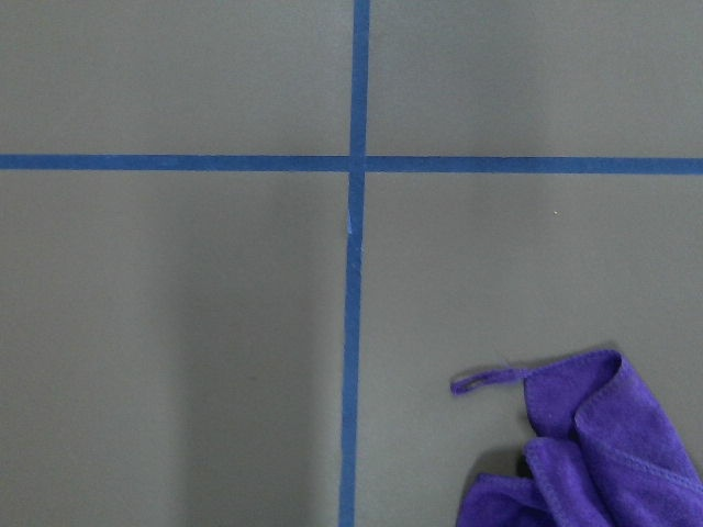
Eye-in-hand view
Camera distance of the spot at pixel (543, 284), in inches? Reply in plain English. I'd estimate 12.5 in.
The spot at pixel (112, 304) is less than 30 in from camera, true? Yep
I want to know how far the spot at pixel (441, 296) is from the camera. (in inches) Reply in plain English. Approximately 12.6 in.
